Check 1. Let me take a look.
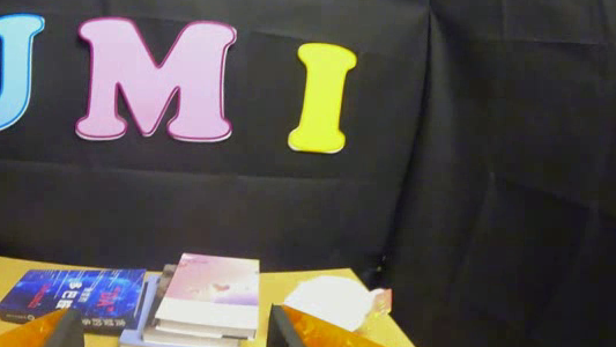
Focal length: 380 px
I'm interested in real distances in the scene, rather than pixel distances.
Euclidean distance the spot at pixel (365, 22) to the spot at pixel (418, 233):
69.9 centimeters.
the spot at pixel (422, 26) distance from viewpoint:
104.3 centimeters.
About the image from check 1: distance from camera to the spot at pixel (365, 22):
95.9 centimeters.
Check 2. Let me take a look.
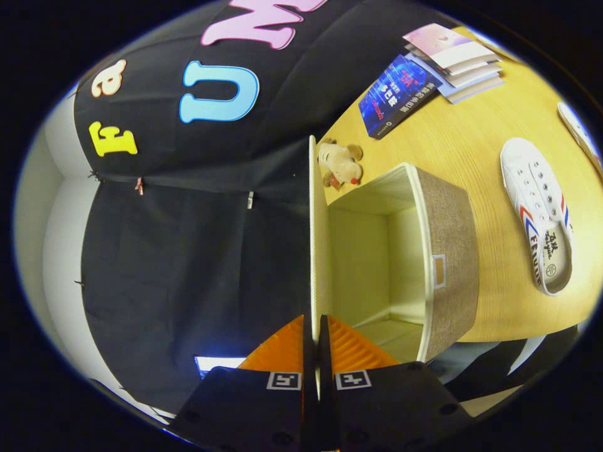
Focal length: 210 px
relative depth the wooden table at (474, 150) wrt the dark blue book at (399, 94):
-8.8 centimeters.
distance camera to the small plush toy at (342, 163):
56.3 centimeters.
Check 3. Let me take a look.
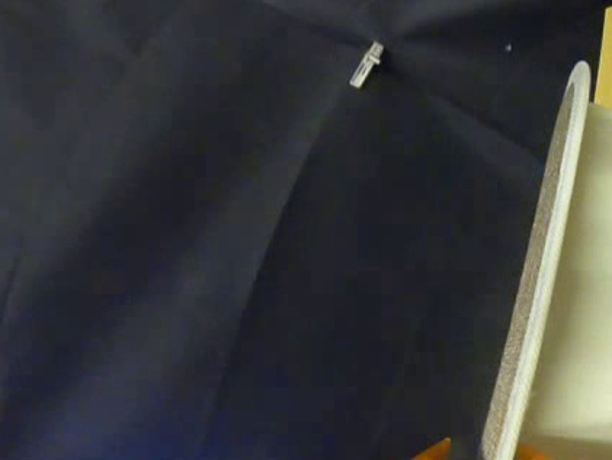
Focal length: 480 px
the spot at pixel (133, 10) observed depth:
73.5 centimeters.
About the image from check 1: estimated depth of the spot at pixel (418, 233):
112.1 centimeters.
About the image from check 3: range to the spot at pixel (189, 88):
75.9 centimeters.
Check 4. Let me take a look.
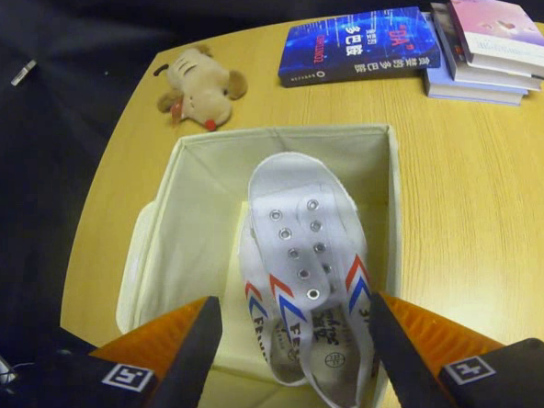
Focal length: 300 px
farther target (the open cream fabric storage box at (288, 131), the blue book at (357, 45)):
The blue book.
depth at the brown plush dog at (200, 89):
47.2 centimeters.
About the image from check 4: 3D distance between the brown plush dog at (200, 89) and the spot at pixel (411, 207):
39.5 centimeters.
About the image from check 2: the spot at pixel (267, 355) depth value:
8.4 centimeters.
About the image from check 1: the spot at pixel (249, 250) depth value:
95.7 centimeters.
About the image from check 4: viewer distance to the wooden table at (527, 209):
28.3 centimeters.
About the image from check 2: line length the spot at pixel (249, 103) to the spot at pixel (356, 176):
52.1 centimeters.
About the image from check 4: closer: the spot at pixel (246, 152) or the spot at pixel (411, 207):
The spot at pixel (246, 152).
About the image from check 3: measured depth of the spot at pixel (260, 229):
77.8 centimeters.
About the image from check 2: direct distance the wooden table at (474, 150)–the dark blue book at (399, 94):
22.2 centimeters.
